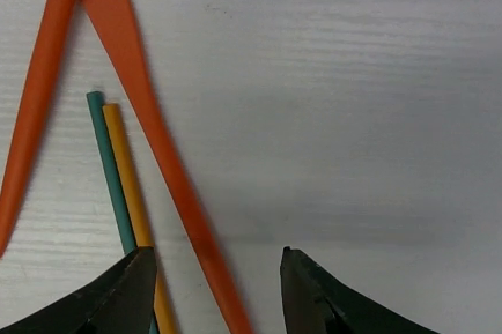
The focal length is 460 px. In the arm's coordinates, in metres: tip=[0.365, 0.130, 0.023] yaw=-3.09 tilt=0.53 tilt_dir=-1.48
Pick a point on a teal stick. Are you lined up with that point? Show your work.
Teal stick: at (95, 98)
Going straight down, the gripper lands at: (217, 240)
Gap right in the picture ≈ -0.038 m
Gap up in the picture ≈ 0.050 m
Picture right, in the arm's axes = (cos(yaw), sin(yaw)) = (cos(-3.09), sin(-3.09)) = (-0.999, -0.052)
Picture up, in the arm's axes = (-sin(yaw), cos(yaw)) = (0.052, -0.999)
Move = gap right · picture right + gap up · picture up = -0.038 · (-0.999, -0.052) + 0.050 · (0.052, -0.999) = (0.041, -0.048) m
Target = tip + move = (0.365, 0.130) + (0.041, -0.048) = (0.406, 0.082) m
Distance to move = √(0.041² + (-0.048)²) = 0.063 m
Lined up (within 0.02 m)? 0.063 ≥ 0.02, so no
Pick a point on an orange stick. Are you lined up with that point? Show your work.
Orange stick: at (49, 49)
Going straight down, the gripper lands at: (217, 240)
Gap right in the picture ≈ -0.051 m
Gap up in the picture ≈ 0.066 m
Picture right, in the arm's axes = (cos(yaw), sin(yaw)) = (cos(-3.09), sin(-3.09)) = (-0.999, -0.052)
Picture up, in the arm's axes = (-sin(yaw), cos(yaw)) = (0.052, -0.999)
Move = gap right · picture right + gap up · picture up = -0.051 · (-0.999, -0.052) + 0.066 · (0.052, -0.999) = (0.054, -0.063) m
Target = tip + move = (0.365, 0.130) + (0.054, -0.063) = (0.419, 0.067) m
Distance to move = √(0.054² + (-0.063)²) = 0.083 m
Lined up (within 0.02 m)? 0.083 ≥ 0.02, so no
